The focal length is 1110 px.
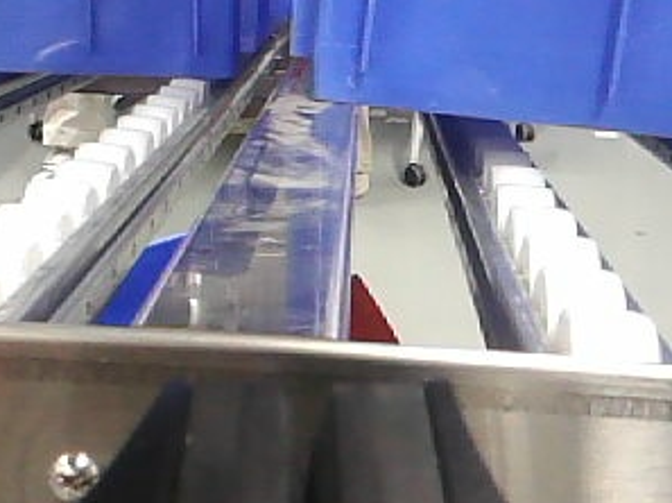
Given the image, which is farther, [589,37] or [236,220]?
[589,37]

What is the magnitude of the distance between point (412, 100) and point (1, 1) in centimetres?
31.8

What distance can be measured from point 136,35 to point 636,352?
0.462 meters

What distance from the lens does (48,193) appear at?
39.9 cm

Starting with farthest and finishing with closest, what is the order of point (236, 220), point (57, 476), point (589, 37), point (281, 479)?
point (589, 37), point (236, 220), point (57, 476), point (281, 479)

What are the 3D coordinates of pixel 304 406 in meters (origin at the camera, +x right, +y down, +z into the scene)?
(-0.005, 0.025, 0.185)

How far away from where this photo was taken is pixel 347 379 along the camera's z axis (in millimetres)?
190

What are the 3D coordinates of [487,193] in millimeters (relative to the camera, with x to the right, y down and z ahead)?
(60, -23, 450)

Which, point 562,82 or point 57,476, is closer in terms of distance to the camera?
point 57,476

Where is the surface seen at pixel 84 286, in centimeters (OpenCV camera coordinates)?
(-8.4, 1.2, 37.3)

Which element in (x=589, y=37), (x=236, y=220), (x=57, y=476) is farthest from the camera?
(x=589, y=37)

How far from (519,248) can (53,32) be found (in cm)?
39.8

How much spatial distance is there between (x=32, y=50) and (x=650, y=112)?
0.385m

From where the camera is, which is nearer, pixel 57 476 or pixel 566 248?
pixel 57 476

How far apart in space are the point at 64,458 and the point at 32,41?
527 millimetres

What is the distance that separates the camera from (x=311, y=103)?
490 mm

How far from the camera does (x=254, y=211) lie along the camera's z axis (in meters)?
0.339

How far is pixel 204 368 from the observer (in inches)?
7.50

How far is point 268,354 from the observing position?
0.187 metres

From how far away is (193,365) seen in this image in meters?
0.190

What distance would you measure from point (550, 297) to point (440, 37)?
170mm

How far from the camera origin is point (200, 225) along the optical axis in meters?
0.326

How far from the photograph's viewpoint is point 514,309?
340 millimetres
